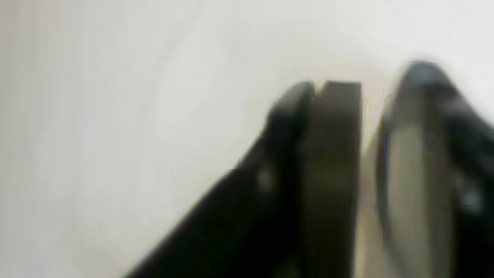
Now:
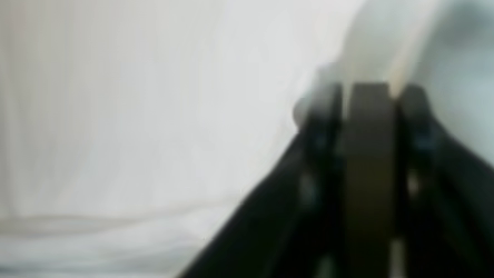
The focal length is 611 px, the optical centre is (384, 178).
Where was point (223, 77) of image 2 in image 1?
[129, 202]
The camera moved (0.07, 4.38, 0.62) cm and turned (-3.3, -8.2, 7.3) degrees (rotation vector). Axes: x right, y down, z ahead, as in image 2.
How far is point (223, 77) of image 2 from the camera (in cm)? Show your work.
Match in image 1: (129, 202)
Lens distortion: small
Corrected for the turn = (129, 202) rotated by (3.3, 8.2, -7.3) degrees = (229, 192)
Shift in y = 192 - 77 = 115 px
Pixels from centre = 192 - 178 = 14 px
Depth = (focal length * move down - pixels from centre * move ahead) / shift = (611 * 4.38 - 14 * 0.62) / 115 = (2676.18 - 8.68) / 115 = 2667.5 / 115 = 23.2 cm
